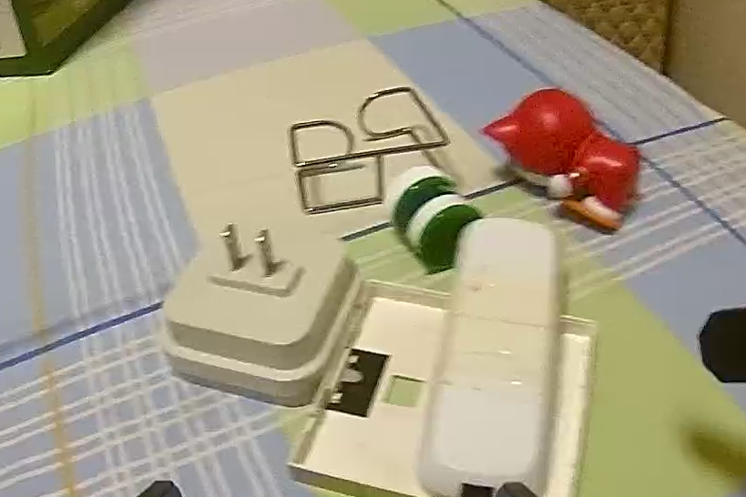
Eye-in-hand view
Which of the green-and-white spool or the white plug adapter does not have the other one to its right, from the camera's view?
1) the white plug adapter
2) the green-and-white spool
2)
Should a rope on the white plug adapter be pulled leftwards to centre it in the frame?
1) no
2) yes
1)
If the photo were flipped horizontally, which side would the flat white square tray located at (570, 415) be on, right or left?
1) right
2) left
2)
Imagine wiping the image blank with a sideways stroke beginning at the left border. Does the flat white square tray located at (570, 415) vanish ahead of the centre point?
1) no
2) yes
1)
